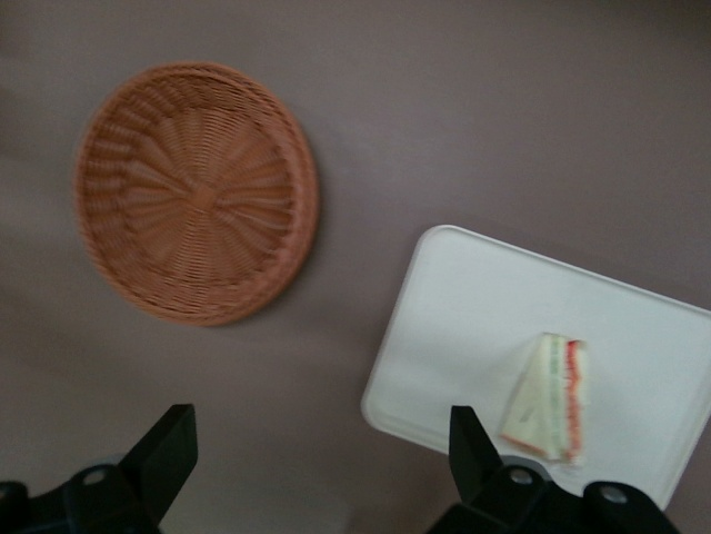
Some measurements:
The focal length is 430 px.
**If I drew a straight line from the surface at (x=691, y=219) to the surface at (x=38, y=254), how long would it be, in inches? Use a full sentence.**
The actual distance between the surface at (x=691, y=219) and the surface at (x=38, y=254) is close to 31.7 inches.

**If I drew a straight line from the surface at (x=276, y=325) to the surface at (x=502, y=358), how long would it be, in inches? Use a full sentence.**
The actual distance between the surface at (x=276, y=325) and the surface at (x=502, y=358) is close to 11.1 inches.

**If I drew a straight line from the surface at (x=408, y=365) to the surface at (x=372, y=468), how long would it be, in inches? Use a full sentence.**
The actual distance between the surface at (x=408, y=365) and the surface at (x=372, y=468) is close to 5.7 inches.

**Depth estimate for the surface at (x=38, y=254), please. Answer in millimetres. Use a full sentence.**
Seen from the camera, the surface at (x=38, y=254) lies at a depth of 570 millimetres.

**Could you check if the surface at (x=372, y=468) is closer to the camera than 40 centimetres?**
no

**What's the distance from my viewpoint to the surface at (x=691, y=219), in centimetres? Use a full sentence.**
Measured from the camera, the surface at (x=691, y=219) is 48.0 centimetres away.

